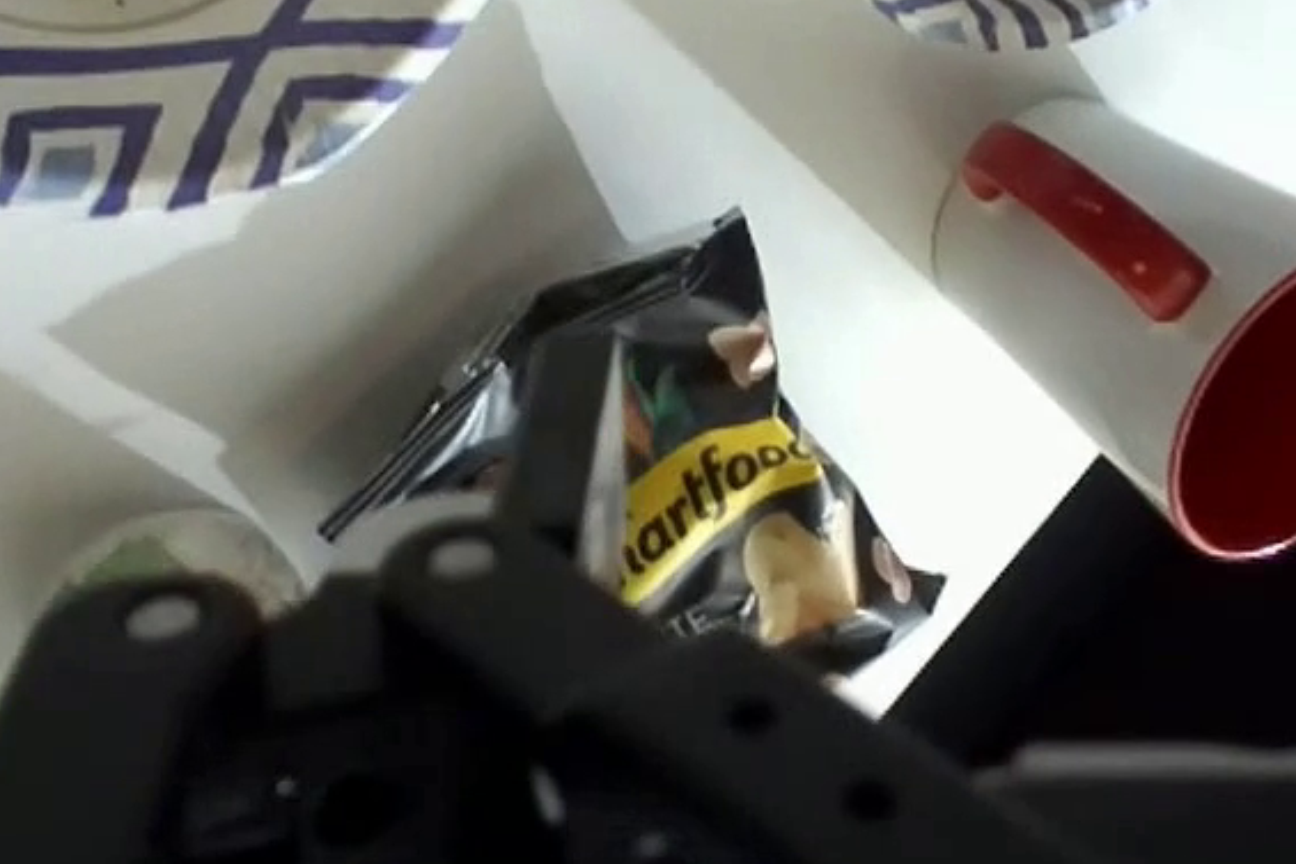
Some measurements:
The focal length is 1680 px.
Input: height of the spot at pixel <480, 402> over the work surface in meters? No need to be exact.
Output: 0.02
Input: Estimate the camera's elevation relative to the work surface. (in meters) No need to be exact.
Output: 0.33
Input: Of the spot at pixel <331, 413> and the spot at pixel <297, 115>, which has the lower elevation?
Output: spot at pixel <331, 413>
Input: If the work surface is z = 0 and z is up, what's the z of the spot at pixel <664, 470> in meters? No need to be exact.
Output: 0.03
